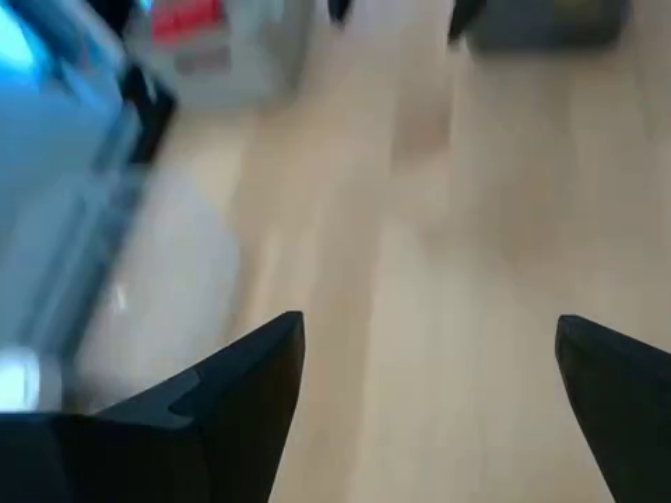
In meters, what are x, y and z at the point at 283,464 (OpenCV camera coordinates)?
(-0.032, 0.132, 0.281)

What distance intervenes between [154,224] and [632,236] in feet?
1.259

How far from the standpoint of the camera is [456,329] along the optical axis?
28.4cm

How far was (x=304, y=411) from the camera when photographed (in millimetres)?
293

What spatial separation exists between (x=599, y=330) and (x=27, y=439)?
0.093 m

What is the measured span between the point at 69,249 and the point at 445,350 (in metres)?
0.310

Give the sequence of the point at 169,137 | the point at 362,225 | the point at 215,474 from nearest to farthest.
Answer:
the point at 215,474
the point at 362,225
the point at 169,137

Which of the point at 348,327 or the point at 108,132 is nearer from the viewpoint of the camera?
the point at 348,327

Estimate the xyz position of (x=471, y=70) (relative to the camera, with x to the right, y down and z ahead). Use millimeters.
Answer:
(120, -158, 387)

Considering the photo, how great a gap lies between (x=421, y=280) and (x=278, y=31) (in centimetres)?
27.2

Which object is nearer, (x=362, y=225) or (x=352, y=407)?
(x=352, y=407)

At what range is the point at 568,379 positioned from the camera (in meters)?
0.094

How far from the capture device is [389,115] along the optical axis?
1.293 ft

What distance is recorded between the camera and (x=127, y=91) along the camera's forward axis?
508 mm

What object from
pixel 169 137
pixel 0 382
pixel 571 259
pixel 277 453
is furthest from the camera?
pixel 169 137

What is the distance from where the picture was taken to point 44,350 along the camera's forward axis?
0.360 m

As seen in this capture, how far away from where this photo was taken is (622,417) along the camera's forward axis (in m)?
0.075

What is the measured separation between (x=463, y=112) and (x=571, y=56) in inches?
3.94

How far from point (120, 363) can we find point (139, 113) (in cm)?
27.5

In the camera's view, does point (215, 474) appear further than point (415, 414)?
No

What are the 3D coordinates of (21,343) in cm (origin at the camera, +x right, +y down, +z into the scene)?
(-22.7, 6.7, 34.9)

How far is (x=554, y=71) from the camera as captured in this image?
0.355m

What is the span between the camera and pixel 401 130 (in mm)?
380
